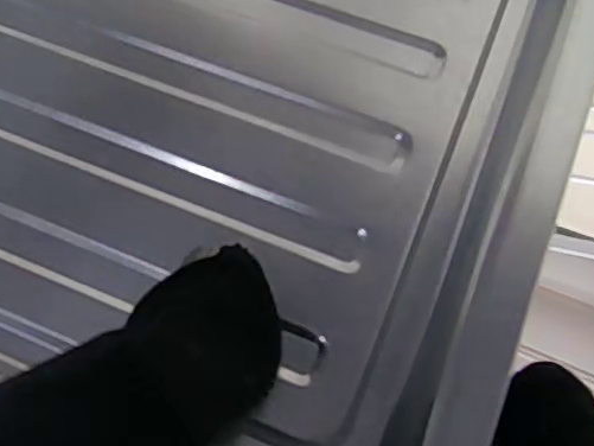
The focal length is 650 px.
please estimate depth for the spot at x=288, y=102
14.1 cm
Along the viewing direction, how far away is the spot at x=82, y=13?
14.7 cm
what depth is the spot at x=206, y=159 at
13.3 cm
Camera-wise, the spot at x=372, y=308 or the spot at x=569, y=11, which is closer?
The spot at x=372, y=308
